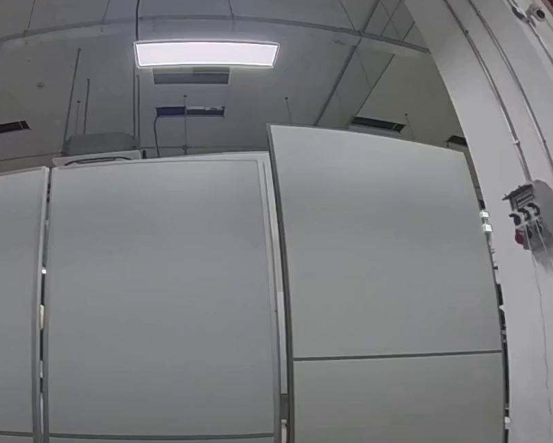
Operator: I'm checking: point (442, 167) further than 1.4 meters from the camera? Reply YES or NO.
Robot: YES.
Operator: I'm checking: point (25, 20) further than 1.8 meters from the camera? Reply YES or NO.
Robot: YES.
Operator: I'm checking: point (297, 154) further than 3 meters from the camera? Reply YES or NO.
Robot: NO.
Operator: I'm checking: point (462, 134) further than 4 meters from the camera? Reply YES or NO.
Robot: YES.
